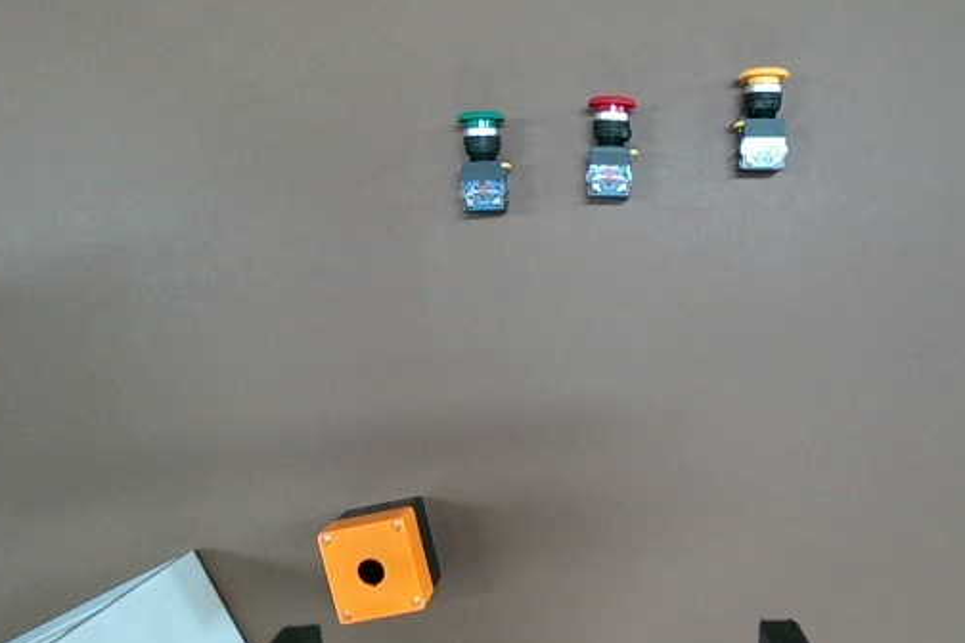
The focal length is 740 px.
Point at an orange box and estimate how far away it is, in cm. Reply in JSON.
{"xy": [380, 555], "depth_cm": 59.1}
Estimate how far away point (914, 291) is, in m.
0.617
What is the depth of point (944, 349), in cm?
62.2
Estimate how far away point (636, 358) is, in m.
0.629
